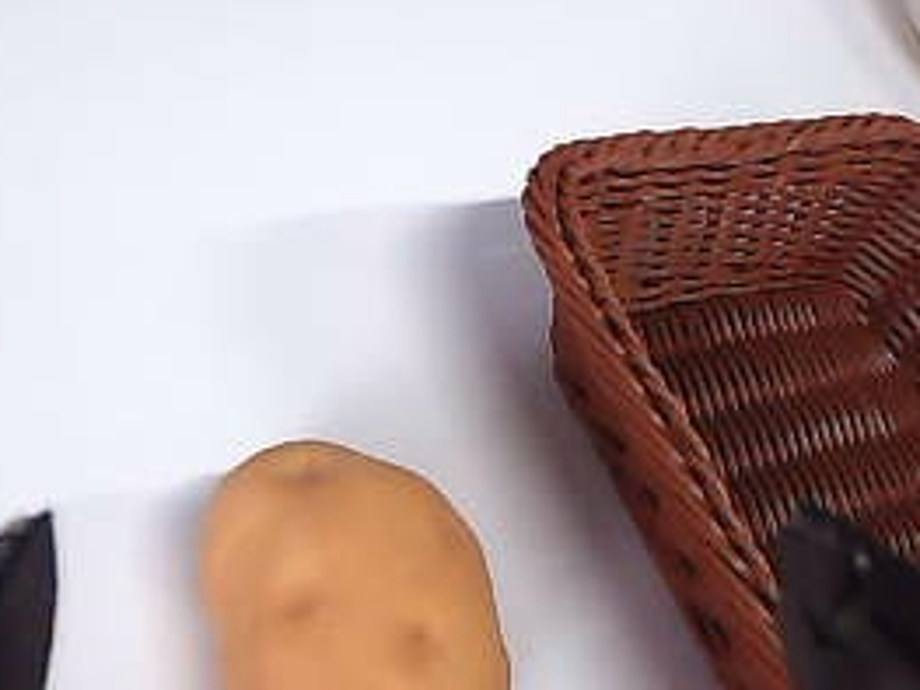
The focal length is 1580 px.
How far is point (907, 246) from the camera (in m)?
0.534
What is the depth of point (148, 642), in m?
0.386
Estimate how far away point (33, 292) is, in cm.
43.5
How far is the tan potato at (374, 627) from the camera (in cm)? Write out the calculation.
Physical span ≈ 6.2 cm
Endpoints: (223, 662), (492, 601)
Span in the image = √((492 − 223)² + (662 − 601)²) = 276 px
Depth = focal length × physical span ÷ span in the image = 1580 × 6.2 ÷ 276 = 35.5 cm
